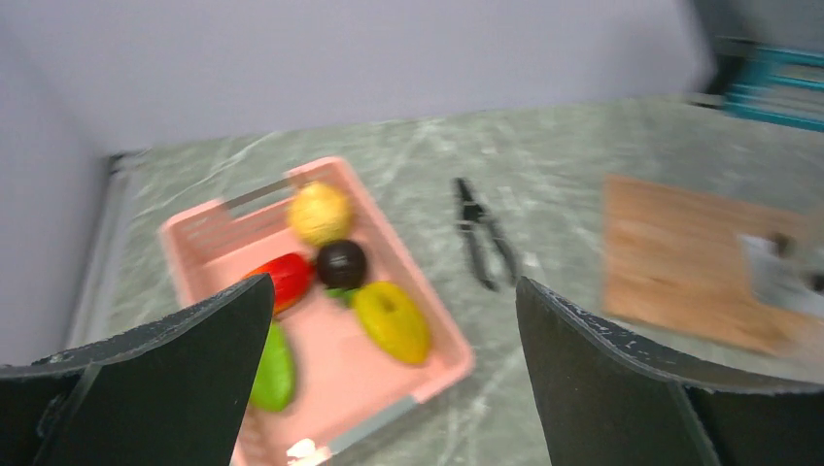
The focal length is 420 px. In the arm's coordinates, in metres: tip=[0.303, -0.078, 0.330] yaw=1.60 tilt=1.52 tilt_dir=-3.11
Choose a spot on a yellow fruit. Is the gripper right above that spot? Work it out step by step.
Yellow fruit: at (392, 321)
Spot straight below the gripper: (394, 448)
Offset right in the image ≈ -0.007 m
Offset up in the image ≈ 0.106 m
Image right, in the arm's axes = (cos(yaw), sin(yaw)) = (cos(1.60), sin(1.60)) = (-0.029, 1.000)
Image up, in the arm's axes = (-sin(yaw), cos(yaw)) = (-1.000, -0.029)
Move = offset right × image right + offset up × image up = -0.007 × (-0.029, 1.000) + 0.106 × (-1.000, -0.029) = (-0.106, -0.010) m
Goal = tip + move = (0.303, -0.078) + (-0.106, -0.010) = (0.197, -0.088) m
Distance to move = √((-0.106)² + (-0.010)²) = 0.106 m
Lined up (within 0.02 m)? 0.106 ≥ 0.02, so no
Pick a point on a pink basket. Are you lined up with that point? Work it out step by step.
Pink basket: at (209, 234)
Spot straight below the gripper: (394, 448)
Offset right in the image ≈ -0.219 m
Offset up in the image ≈ 0.207 m
Image right, in the arm's axes = (cos(yaw), sin(yaw)) = (cos(1.60), sin(1.60)) = (-0.029, 1.000)
Image up, in the arm's axes = (-sin(yaw), cos(yaw)) = (-1.000, -0.029)
Move = offset right × image right + offset up × image up = -0.219 × (-0.029, 1.000) + 0.207 × (-1.000, -0.029) = (-0.201, -0.225) m
Goal = tip + move = (0.303, -0.078) + (-0.201, -0.225) = (0.102, -0.303) m
Distance to move = √((-0.201)² + (-0.225)²) = 0.302 m
Lined up (within 0.02 m)? 0.302 ≥ 0.02, so no
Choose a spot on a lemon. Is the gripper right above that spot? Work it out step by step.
Lemon: at (320, 213)
Spot straight below the gripper: (394, 448)
Offset right in the image ≈ -0.091 m
Offset up in the image ≈ 0.222 m
Image right, in the arm's axes = (cos(yaw), sin(yaw)) = (cos(1.60), sin(1.60)) = (-0.029, 1.000)
Image up, in the arm's axes = (-sin(yaw), cos(yaw)) = (-1.000, -0.029)
Move = offset right × image right + offset up × image up = -0.091 × (-0.029, 1.000) + 0.222 × (-1.000, -0.029) = (-0.219, -0.097) m
Goal = tip + move = (0.303, -0.078) + (-0.219, -0.097) = (0.084, -0.175) m
Distance to move = √((-0.219)² + (-0.097)²) = 0.240 m
Lined up (within 0.02 m)? 0.240 ≥ 0.02, so no
